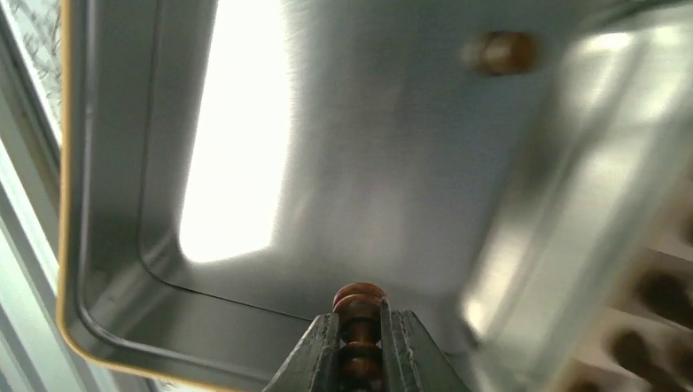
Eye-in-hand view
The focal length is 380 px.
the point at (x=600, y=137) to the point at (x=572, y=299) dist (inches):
3
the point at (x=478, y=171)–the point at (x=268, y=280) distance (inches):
4
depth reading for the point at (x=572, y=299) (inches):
6
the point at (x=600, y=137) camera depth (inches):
6
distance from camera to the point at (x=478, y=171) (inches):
6
